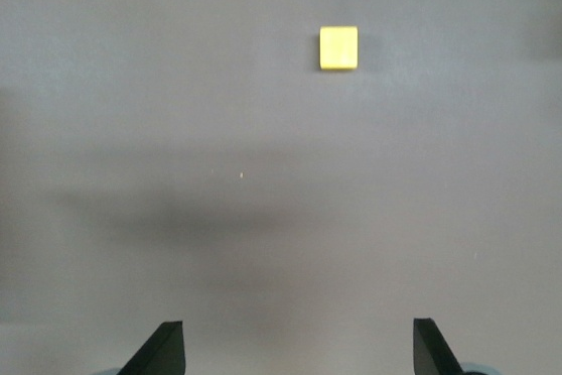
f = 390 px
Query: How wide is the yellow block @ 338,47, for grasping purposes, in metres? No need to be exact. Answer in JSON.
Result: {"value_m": 0.05}
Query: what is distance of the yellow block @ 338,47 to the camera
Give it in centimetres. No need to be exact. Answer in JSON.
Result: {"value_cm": 51}
